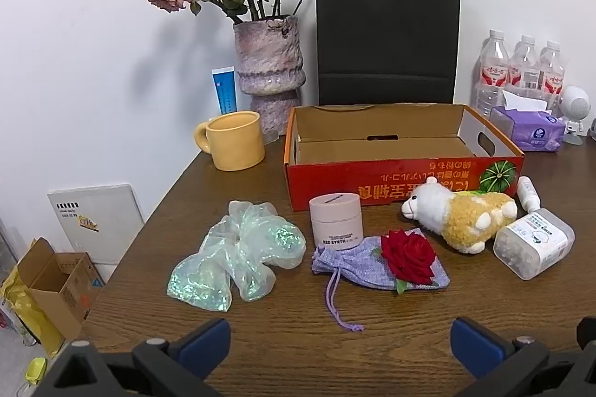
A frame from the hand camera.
**Would making a life-size cutout of the red rose @ (408, 255) as large as the iridescent plastic bag @ (252, 238) really is require scaling it up?**
yes

**When carrying the iridescent plastic bag @ (252, 238) past obstacles, does the arm need more clearance than with the red rose @ (408, 255)?**
yes

**If the lilac pouch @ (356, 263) tows the small white bottle @ (529, 198) behind it, which way is the pair heading in the image, right or left?**
left

